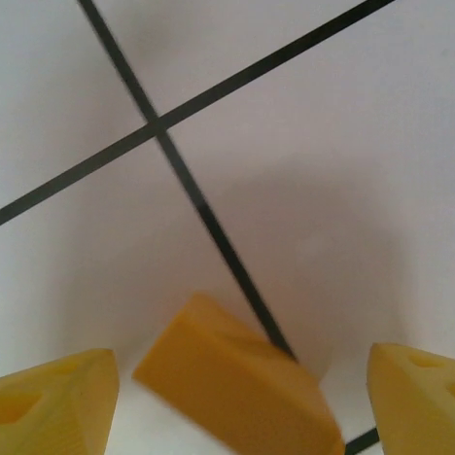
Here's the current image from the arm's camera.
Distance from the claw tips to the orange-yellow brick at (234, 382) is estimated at 1 in.
